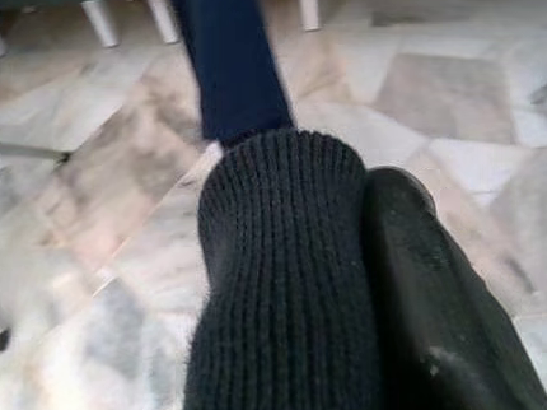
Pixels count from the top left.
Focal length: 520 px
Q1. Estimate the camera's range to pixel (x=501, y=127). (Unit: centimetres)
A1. 104.0

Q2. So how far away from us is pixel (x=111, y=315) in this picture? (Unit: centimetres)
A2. 95.5

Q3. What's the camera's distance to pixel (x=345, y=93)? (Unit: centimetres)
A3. 117.3

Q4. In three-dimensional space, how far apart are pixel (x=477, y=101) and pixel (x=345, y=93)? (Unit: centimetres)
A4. 28.1

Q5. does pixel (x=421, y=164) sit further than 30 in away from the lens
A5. Yes

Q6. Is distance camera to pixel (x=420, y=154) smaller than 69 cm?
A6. No

